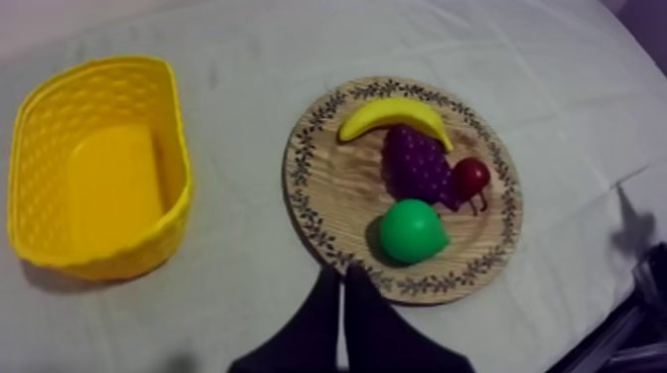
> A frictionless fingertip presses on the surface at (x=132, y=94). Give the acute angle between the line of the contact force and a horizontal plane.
8°.
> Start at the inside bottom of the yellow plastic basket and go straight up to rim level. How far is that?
110 mm.
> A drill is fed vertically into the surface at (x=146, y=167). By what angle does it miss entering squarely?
1°.
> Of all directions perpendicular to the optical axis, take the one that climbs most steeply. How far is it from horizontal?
29°.
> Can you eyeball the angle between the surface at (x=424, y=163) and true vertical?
81°.
